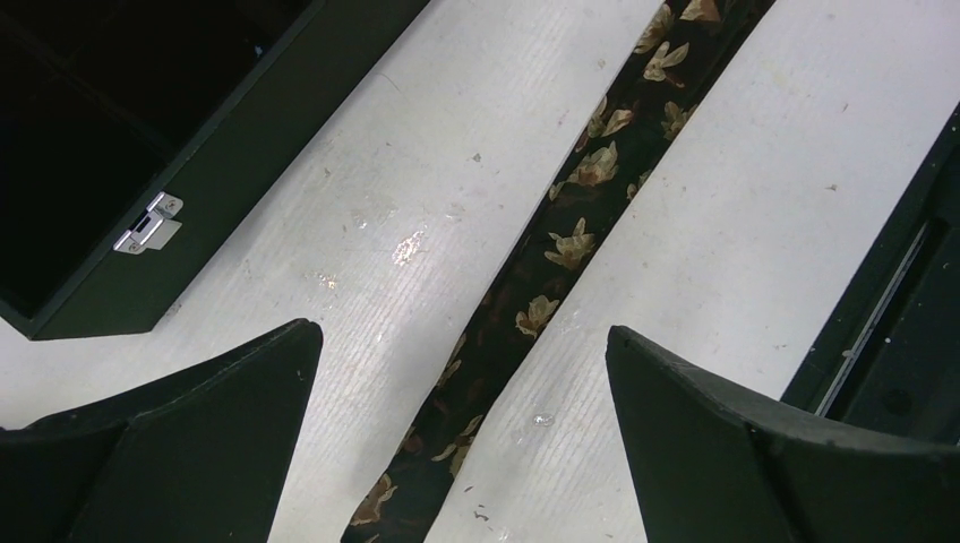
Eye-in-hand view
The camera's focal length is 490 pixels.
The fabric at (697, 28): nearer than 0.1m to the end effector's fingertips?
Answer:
No
